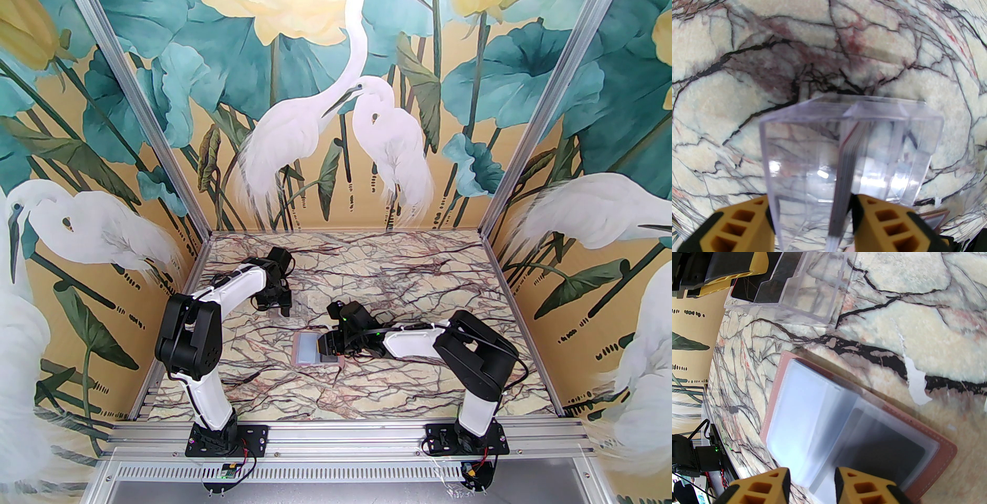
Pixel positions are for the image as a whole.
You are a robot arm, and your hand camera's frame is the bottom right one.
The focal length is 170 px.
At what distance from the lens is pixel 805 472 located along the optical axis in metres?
0.12

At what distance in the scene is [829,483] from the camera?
0.337 feet

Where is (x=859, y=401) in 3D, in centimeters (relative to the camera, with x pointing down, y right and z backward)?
(1.4, 2.8, -9.9)

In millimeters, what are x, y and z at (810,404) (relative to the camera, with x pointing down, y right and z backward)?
(18, -2, -118)

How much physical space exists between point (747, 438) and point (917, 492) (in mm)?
221

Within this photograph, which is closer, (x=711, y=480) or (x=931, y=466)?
(x=931, y=466)

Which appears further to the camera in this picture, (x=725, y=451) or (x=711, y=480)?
(x=711, y=480)

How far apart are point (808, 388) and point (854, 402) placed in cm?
3.7

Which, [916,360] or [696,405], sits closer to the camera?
[916,360]

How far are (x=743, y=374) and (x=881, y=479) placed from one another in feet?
0.76

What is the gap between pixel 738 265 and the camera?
0.302 feet

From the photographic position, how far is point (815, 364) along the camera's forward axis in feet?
0.41

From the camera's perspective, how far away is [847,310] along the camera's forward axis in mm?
121

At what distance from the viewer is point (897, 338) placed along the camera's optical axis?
9.3 centimetres

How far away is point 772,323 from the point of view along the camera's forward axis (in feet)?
0.64

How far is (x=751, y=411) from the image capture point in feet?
0.69

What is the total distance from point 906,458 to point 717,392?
0.40m
